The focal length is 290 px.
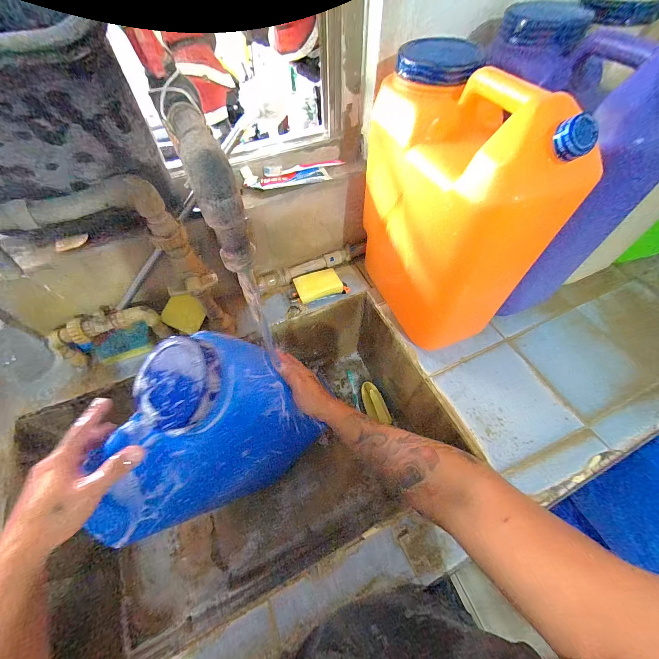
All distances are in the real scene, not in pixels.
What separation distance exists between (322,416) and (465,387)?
0.986ft

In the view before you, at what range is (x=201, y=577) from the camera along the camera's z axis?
0.648 m

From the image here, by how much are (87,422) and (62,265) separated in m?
0.316

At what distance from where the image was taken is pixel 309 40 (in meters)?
0.494

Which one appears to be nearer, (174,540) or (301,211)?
(301,211)

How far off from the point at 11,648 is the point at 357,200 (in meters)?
0.774

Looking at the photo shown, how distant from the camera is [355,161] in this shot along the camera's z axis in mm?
641

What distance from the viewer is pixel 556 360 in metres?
0.646

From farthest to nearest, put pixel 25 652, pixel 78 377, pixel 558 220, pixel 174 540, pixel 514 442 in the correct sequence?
pixel 174 540 → pixel 78 377 → pixel 514 442 → pixel 558 220 → pixel 25 652

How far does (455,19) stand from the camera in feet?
1.566

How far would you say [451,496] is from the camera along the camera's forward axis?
327 mm

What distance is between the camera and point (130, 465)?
33.1 cm

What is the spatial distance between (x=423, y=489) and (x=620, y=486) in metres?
0.721

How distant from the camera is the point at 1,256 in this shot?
35.4 cm

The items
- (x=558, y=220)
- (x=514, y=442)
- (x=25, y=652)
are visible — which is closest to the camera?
(x=25, y=652)

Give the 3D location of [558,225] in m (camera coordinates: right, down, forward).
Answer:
(0.305, -0.138, 0.384)

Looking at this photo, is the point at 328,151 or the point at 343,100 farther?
the point at 328,151

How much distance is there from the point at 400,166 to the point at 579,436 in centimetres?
55.9

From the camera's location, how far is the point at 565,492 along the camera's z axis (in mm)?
471

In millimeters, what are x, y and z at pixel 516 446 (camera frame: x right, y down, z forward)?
(332, 209, 513)

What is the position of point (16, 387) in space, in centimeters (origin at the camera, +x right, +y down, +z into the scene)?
(-62.0, 11.4, 57.1)

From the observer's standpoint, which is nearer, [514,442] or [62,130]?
[62,130]

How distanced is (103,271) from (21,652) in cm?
49.9
